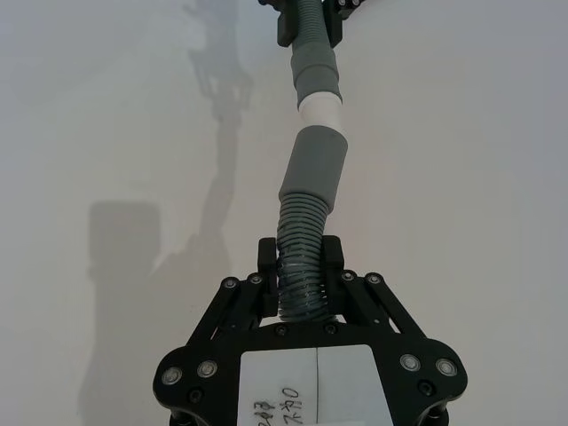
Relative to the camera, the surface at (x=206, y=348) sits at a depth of 12 cm.
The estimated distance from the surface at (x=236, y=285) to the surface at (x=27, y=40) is 26 cm.
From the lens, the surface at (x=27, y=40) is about 26 cm away.
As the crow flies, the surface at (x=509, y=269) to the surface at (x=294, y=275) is 32 cm.
